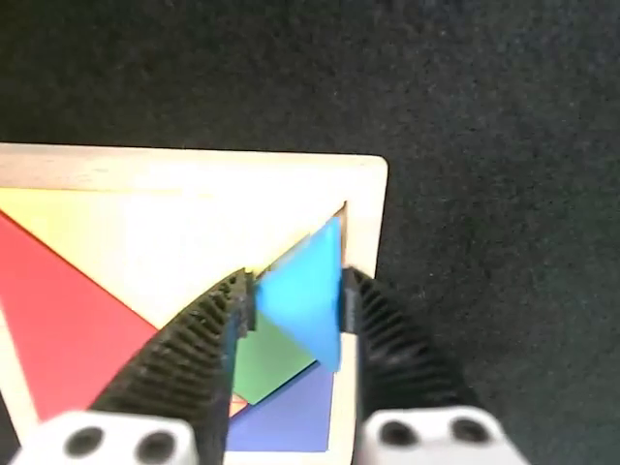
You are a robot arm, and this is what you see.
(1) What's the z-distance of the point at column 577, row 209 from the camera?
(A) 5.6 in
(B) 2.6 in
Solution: (A) 5.6 in
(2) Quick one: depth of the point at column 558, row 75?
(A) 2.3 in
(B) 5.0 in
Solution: (B) 5.0 in
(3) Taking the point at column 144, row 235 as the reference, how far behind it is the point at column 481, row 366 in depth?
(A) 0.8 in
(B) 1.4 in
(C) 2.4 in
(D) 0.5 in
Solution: (B) 1.4 in
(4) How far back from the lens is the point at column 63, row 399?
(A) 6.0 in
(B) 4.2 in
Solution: (A) 6.0 in
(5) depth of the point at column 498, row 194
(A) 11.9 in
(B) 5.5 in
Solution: (B) 5.5 in
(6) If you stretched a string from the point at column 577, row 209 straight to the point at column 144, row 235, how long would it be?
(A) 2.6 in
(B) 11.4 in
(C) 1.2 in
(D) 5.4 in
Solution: (D) 5.4 in
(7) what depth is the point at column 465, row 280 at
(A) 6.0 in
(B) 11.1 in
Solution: (A) 6.0 in
